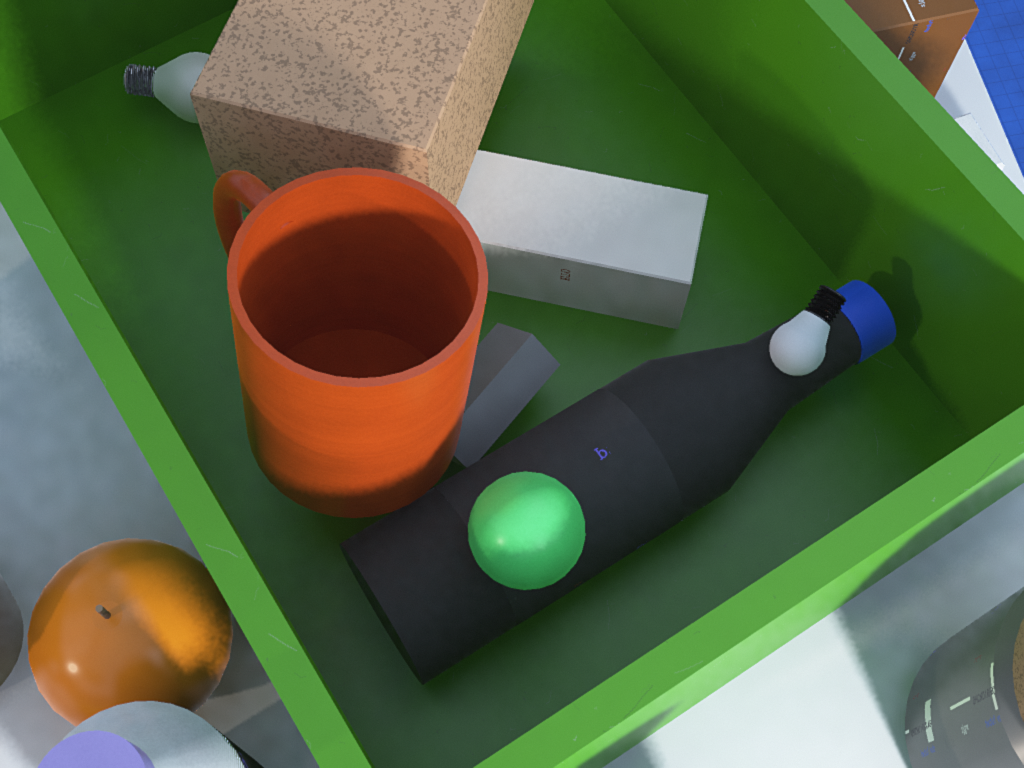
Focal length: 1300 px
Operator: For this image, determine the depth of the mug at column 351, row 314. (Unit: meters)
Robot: about 0.497 m
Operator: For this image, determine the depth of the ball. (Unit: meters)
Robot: about 0.422 m
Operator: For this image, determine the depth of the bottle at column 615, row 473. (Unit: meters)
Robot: about 0.470 m
